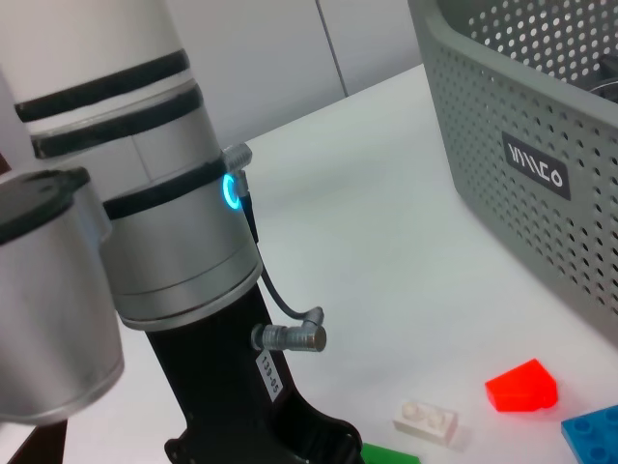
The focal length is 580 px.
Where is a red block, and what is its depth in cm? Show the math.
Pixel: (521, 386)
Endpoints: (494, 406), (553, 377)
Size in the image = √((553 - 494)² + (406 - 377)²) = 66 px
Actual size ≈ 3.4 cm
Distance = focal length · actual size / size in the image = 580 · 3.4 / 66 = 29.9 cm
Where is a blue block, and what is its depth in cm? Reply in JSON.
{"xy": [594, 436], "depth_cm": 28.0}
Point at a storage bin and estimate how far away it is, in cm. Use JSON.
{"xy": [540, 164], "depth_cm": 29.4}
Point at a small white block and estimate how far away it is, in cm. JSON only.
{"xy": [427, 419], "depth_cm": 32.0}
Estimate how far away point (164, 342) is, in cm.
23.2
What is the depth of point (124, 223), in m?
0.209
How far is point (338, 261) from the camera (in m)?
0.457
